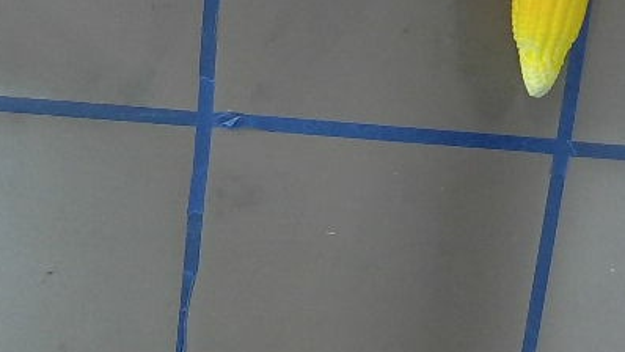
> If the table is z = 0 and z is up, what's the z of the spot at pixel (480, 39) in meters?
0.000
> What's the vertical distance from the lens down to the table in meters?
0.469
